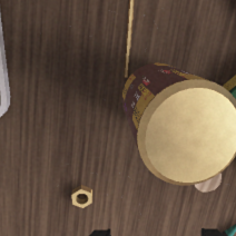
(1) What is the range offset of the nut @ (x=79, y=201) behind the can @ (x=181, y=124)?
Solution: ~5.4 inches
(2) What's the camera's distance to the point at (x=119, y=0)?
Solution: ~10.2 inches
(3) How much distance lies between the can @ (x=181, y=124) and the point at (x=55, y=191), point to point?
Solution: ~7.3 inches
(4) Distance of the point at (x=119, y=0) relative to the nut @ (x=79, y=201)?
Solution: ~7.6 inches
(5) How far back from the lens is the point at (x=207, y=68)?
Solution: ~10.9 inches
